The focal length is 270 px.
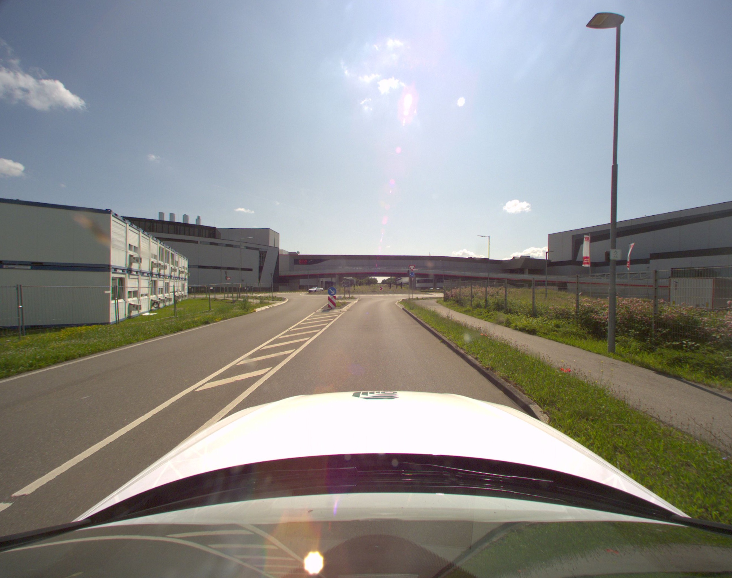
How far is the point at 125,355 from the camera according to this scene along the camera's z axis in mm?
6409

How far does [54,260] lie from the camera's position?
12.5 meters

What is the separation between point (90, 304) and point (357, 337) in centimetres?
1397

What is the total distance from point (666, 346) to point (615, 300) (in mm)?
2190

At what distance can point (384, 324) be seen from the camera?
11080 mm

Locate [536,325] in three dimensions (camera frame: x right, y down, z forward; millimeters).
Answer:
(5791, 1323, 9613)

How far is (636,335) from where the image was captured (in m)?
6.95

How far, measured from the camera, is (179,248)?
65.9 m

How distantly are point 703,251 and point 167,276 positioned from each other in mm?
111812

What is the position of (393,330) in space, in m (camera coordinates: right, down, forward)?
(0.78, 1.50, 9.60)

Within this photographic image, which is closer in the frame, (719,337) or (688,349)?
(719,337)

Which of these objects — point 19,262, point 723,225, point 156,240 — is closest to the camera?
point 19,262

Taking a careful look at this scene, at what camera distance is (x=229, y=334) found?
9.24 m

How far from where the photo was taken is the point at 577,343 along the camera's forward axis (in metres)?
7.57

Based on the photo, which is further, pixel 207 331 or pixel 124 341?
pixel 207 331

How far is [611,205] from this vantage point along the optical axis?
665 cm

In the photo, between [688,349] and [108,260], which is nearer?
[688,349]

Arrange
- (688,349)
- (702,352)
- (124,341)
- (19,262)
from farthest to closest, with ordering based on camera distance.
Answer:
(19,262) > (124,341) > (688,349) > (702,352)

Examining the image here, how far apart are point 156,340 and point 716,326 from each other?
13634 millimetres

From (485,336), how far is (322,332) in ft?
17.0

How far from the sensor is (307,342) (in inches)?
297

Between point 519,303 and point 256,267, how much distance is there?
78.2m

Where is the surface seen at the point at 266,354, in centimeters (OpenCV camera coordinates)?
(-240, 152, 630)
